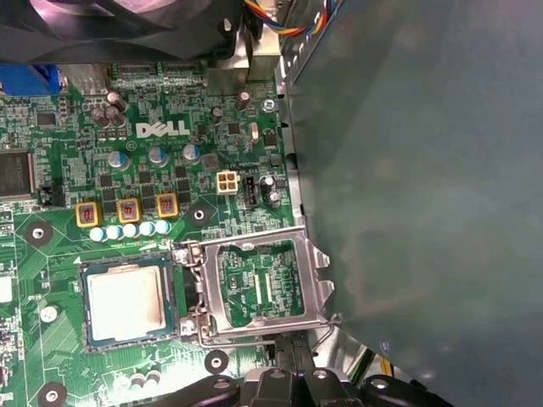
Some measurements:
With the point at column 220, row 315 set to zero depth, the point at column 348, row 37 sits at -4.7 cm.
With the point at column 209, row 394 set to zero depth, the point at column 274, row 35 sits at 6.7 cm.
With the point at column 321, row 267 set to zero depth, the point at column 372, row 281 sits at -4.2 cm.
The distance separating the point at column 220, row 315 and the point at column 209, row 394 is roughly 7.4 cm.
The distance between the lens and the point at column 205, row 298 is 16.4 cm.
